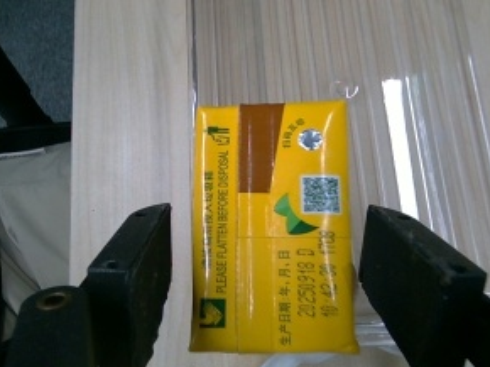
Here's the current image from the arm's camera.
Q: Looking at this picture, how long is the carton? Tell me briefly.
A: Around 6.2 cm, longest side.
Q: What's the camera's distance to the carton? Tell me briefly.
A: Close to 8.9 cm.
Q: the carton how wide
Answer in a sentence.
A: I'd estimate 3.8 cm.
